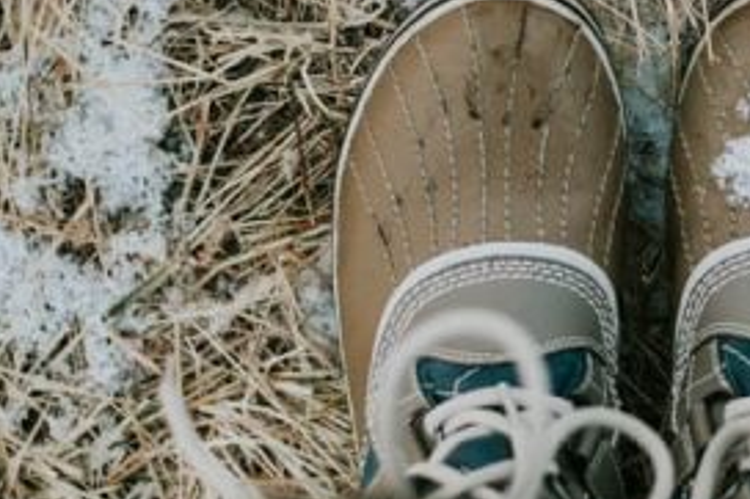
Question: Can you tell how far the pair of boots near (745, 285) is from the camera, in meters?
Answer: 0.713 meters.

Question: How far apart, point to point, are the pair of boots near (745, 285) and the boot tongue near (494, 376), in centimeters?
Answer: 9.5 centimeters.

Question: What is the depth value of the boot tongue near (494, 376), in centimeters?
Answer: 70.4 centimeters.

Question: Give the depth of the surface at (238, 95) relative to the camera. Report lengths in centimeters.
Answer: 72.6 centimeters.

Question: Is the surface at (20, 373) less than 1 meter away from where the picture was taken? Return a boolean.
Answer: True

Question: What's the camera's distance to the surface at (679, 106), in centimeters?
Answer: 72.7 centimeters.

